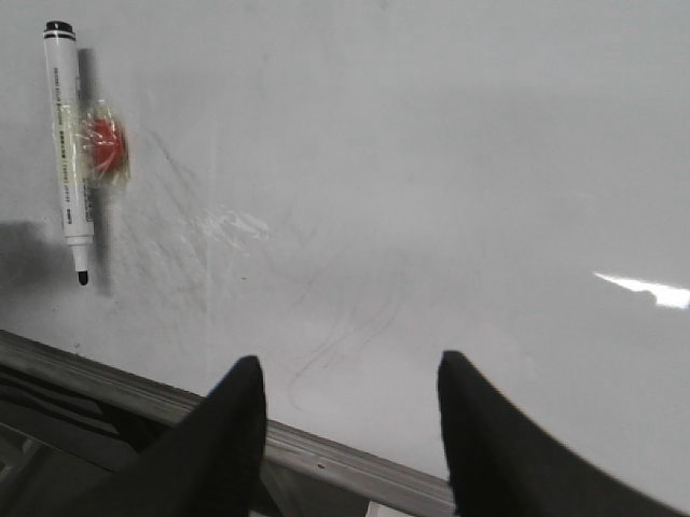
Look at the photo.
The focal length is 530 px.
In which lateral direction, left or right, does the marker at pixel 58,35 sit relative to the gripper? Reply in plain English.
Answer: It's left for the marker at pixel 58,35.
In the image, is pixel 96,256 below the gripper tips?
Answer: No.
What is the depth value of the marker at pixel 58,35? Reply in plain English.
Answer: Looks like 285 millimeters.
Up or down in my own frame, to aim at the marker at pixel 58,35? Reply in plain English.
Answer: Head up to aim at the marker at pixel 58,35.
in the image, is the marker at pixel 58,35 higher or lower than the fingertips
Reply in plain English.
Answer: The marker at pixel 58,35 is higher in the image.
